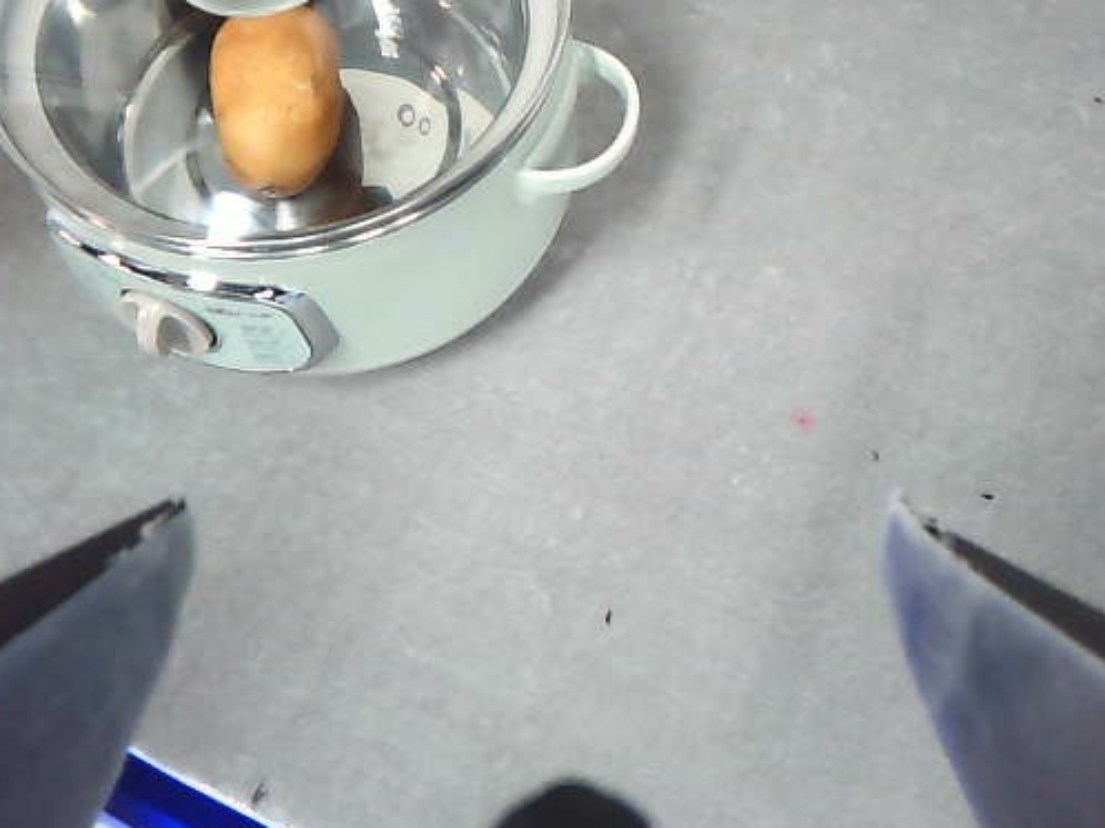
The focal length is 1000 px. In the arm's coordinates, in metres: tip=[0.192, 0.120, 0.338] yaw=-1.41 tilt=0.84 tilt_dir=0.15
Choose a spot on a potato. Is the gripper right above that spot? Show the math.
Potato: at (278, 101)
Going straight down, the gripper lands at: (541, 743)
Offset right in the image ~ -0.118 m
Offset up in the image ~ 0.246 m
Image right, in the arm's axes = (cos(yaw), sin(yaw)) = (cos(-1.41), sin(-1.41)) = (0.160, -0.987)
Image up, in the arm's axes = (-sin(yaw), cos(yaw)) = (0.987, 0.160)
Move = offset right * image right + offset up * image up = -0.118 * (0.160, -0.987) + 0.246 * (0.987, 0.160) = (0.224, 0.156) m
New position = tip + move = (0.192, 0.120) + (0.224, 0.156) = (0.416, 0.276) m
Length of the move = sqrt(0.224**2 + 0.156**2) = 0.273 m
Lined up (within 0.02 m)? 0.273 >= 0.02, so no
